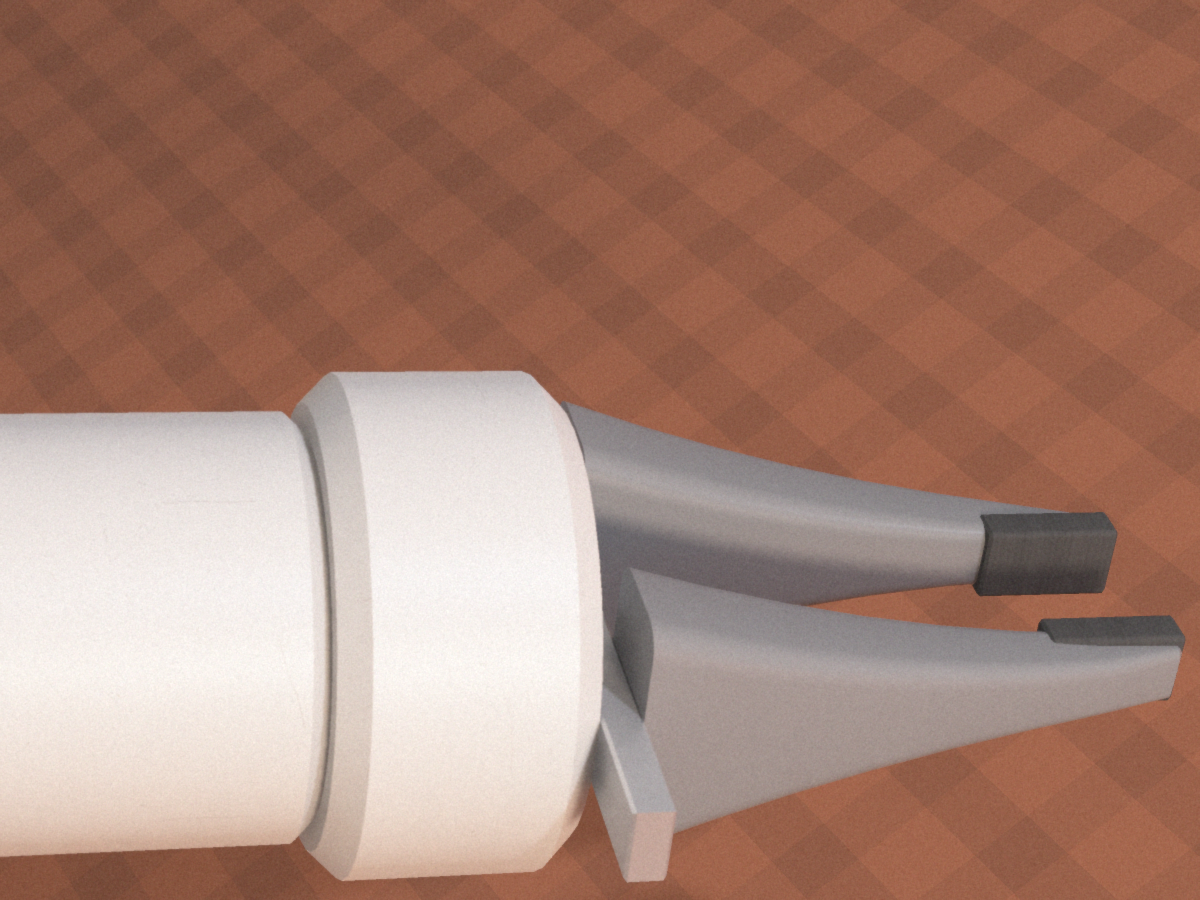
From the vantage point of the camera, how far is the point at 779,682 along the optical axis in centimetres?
40.8

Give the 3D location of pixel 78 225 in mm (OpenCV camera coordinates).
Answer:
(-146, -63, 827)

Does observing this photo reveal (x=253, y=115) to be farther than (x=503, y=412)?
Yes

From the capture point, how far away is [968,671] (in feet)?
1.38

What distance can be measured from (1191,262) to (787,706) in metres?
0.27

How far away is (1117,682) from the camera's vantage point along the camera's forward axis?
0.43 meters

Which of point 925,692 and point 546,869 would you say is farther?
point 546,869

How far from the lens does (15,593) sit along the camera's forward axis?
38.4cm

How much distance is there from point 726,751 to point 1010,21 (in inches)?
14.30

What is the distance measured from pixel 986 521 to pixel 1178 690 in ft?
0.40

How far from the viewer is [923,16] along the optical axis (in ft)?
2.45

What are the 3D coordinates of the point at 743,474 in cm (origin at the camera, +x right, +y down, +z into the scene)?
(2.2, 0.4, 45.0)

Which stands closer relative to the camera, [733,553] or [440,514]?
[440,514]

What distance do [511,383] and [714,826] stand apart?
188 mm

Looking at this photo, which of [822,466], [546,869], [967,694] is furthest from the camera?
[822,466]

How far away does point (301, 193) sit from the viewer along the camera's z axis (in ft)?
2.61

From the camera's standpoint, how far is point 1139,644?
0.43m

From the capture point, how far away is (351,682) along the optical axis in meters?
0.39

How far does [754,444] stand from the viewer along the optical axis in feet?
2.16

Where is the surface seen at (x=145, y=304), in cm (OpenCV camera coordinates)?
(-12.1, -3.9, 78.7)

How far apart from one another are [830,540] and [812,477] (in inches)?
0.45

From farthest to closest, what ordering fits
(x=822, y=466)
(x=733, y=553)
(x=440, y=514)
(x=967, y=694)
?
(x=822, y=466), (x=733, y=553), (x=967, y=694), (x=440, y=514)
